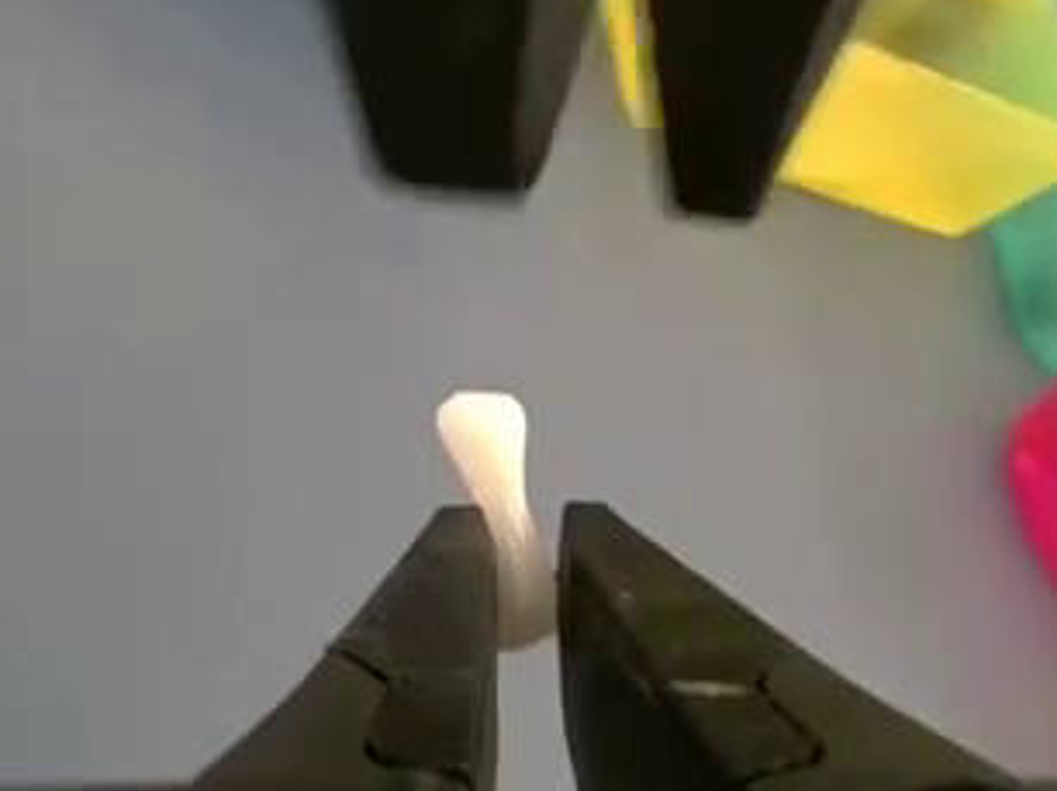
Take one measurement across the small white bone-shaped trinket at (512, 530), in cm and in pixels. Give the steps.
True size: about 2.6 cm
Opposite edges: (472, 392), (543, 637)
Apparent size = sqrt((543 - 472)^2 + (637 - 392)^2) = 255 px
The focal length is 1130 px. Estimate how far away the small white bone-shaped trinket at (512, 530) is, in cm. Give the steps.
Depth = focal length * true size / apparent size = 1130 * 2.6 / 255 = 11.5 cm
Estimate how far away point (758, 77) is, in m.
0.11
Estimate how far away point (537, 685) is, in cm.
26.7
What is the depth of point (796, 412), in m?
0.36
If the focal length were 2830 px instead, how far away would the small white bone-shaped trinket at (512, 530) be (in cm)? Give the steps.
Depth = focal length * true size / apparent size = 2830 * 2.6 / 255 = 28.9 cm
